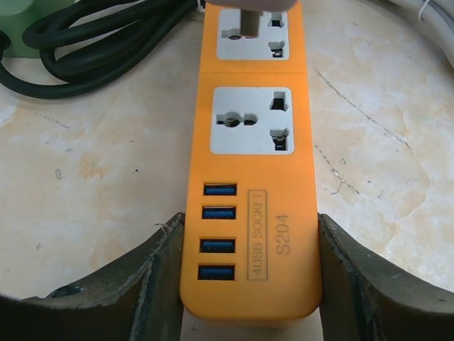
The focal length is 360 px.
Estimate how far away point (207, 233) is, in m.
0.129
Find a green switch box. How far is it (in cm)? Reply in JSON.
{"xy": [5, 4], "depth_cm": 17.8}
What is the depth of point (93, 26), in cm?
18.1
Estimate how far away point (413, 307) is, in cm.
6.0
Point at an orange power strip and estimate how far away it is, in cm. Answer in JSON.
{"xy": [250, 281], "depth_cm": 12.1}
